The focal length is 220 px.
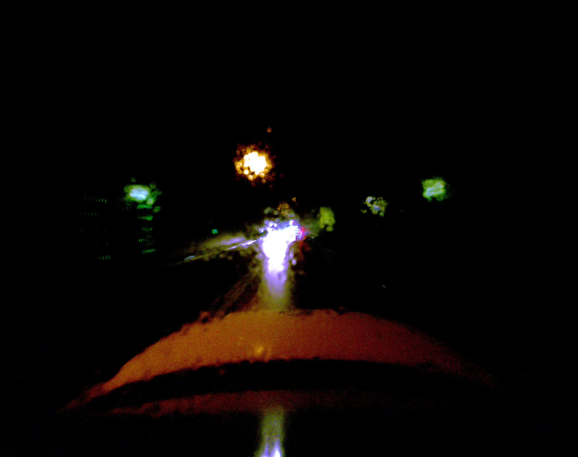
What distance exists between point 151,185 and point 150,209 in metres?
1.18

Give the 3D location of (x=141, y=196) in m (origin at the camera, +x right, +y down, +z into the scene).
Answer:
(-6.26, -1.25, 8.93)

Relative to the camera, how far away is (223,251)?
15.1m

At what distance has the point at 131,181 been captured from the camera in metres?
8.69

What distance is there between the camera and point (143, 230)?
9562mm

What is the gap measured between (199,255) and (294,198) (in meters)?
22.7

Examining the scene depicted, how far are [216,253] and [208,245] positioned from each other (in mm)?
2763

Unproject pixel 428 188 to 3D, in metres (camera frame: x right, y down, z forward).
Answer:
(5.59, -1.57, 8.96)

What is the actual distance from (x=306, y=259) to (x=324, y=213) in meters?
7.58

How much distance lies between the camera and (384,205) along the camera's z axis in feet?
44.0

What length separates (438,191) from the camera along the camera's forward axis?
881 cm

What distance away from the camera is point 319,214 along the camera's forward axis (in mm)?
33290

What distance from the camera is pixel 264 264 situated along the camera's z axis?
927cm

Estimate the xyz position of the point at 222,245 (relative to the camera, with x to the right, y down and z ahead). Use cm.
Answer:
(-612, 160, 1880)

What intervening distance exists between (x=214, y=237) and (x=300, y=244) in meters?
16.1

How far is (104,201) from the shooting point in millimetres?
7919

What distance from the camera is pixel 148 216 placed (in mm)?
9324
